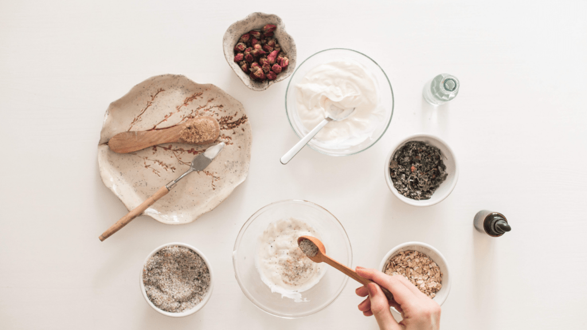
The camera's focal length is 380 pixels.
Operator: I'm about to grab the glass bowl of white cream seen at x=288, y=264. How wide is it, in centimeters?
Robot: 15.1 cm
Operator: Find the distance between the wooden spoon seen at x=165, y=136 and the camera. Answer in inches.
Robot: 19.3 in
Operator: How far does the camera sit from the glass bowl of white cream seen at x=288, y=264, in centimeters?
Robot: 48.8 cm
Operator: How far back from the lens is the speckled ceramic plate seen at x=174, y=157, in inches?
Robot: 19.8 in
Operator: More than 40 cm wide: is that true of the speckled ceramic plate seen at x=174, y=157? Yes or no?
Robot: no
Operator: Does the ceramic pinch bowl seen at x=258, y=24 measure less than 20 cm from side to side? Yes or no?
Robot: yes
